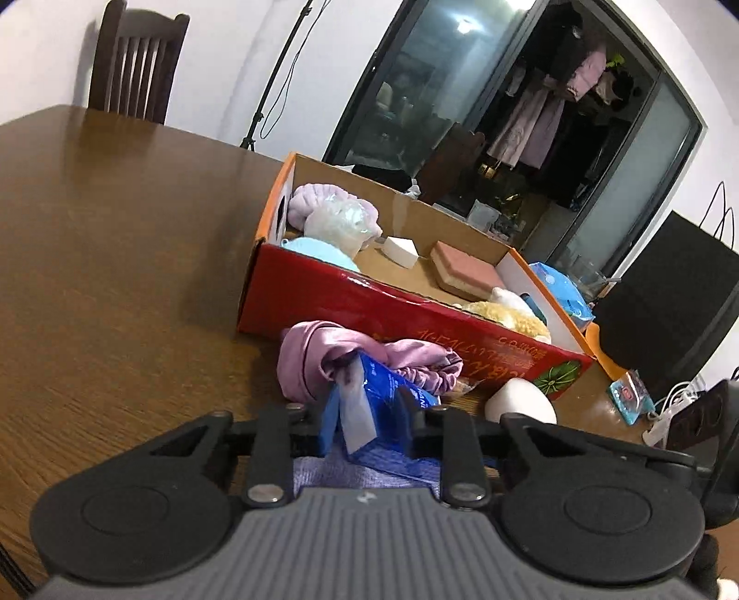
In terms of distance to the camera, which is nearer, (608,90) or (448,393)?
(448,393)

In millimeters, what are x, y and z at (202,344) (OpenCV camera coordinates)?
(-102, 22, 197)

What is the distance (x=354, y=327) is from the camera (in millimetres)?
216

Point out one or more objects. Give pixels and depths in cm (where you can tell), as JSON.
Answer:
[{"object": "blue packet", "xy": [559, 291]}, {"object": "purple knit cloth", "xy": [370, 476]}, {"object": "red cardboard box", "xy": [416, 314], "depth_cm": 21.5}, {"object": "chair", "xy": [134, 60], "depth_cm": 50.1}, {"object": "pink sponge", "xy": [467, 273], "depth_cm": 39.6}, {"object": "pink satin cloth", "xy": [319, 356], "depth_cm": 16.8}]

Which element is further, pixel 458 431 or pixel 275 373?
pixel 275 373

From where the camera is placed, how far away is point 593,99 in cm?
219.1

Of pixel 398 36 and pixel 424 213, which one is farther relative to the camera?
pixel 398 36

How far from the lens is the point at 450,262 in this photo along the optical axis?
39.6 cm

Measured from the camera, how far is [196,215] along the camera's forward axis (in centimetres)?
29.9

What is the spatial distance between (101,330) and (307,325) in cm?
13.0

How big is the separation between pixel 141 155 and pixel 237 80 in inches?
55.31

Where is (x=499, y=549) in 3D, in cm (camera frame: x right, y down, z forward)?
(2.1, 3.9, 4.3)

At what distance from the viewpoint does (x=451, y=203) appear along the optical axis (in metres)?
3.469

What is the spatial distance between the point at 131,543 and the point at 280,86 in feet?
5.872

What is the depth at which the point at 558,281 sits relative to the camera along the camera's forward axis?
48.5cm

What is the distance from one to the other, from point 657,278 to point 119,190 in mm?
830

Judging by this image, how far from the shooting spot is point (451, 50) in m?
1.429

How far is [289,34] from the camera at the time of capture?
1.243m
